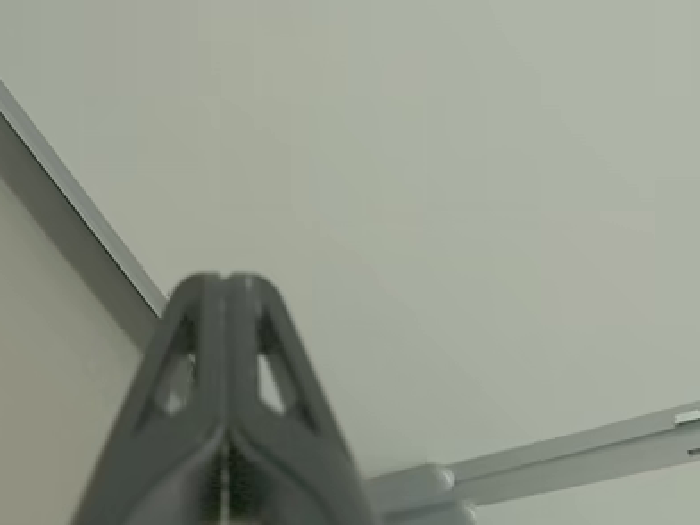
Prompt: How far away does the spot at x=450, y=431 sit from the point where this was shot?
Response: 967 millimeters

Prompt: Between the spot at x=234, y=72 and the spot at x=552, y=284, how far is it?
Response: 358 millimeters

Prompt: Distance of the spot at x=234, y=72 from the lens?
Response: 754 millimeters

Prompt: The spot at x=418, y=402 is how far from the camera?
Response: 946 millimeters

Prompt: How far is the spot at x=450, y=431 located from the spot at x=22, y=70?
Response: 577 millimeters

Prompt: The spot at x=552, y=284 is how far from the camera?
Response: 861 millimeters

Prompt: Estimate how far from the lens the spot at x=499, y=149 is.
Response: 787 millimeters

